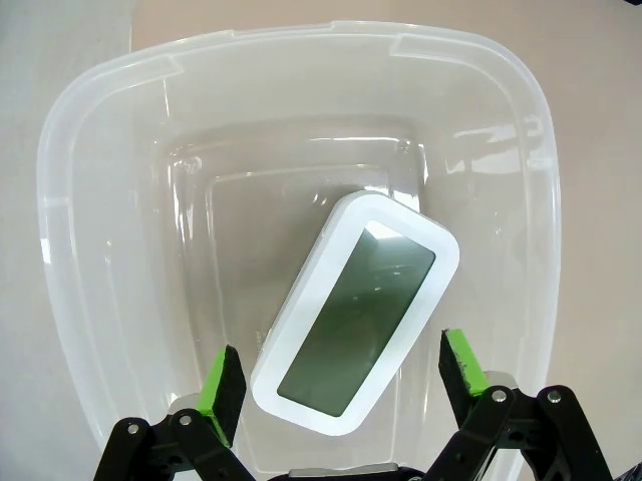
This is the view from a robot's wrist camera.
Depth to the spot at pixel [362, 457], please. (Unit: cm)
Looks like 26.1 cm.
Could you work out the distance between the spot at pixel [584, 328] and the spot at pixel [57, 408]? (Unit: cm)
Around 47.4 cm, point to point.
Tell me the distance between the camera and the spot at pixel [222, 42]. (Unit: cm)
I'd estimate 11.4 cm.
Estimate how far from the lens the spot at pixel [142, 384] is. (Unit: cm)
It's roughly 17.4 cm from the lens.
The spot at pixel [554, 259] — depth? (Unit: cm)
The camera is 13.0 cm from the spot at pixel [554, 259].
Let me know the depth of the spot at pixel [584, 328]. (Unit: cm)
25.2 cm or so.
